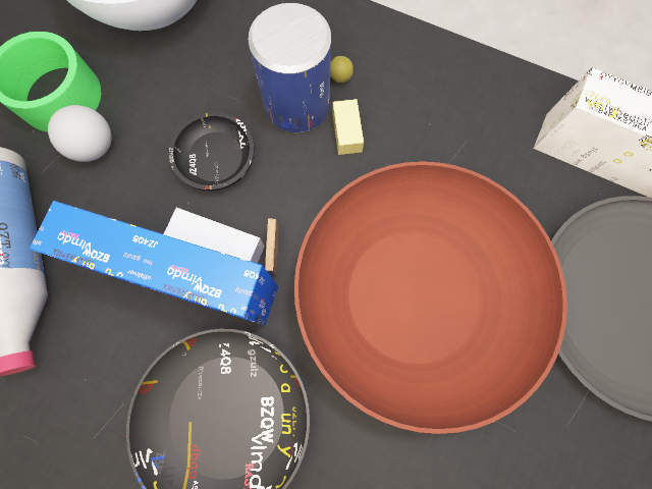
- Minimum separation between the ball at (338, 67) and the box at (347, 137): 3 centimeters
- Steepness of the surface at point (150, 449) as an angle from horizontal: 50 degrees
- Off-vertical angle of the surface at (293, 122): 0 degrees
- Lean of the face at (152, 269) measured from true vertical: 90 degrees
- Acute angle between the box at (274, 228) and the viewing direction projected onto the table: 0 degrees
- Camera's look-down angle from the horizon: 76 degrees
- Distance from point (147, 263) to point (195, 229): 9 centimeters
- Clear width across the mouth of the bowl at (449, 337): 22 centimeters
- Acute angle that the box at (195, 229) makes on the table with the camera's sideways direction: 20 degrees
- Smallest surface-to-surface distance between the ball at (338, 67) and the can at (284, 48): 1 centimeter
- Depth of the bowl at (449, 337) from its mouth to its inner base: 6 centimeters
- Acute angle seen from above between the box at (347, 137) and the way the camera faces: 8 degrees
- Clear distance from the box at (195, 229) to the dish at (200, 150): 3 centimeters
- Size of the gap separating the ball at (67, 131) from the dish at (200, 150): 6 centimeters
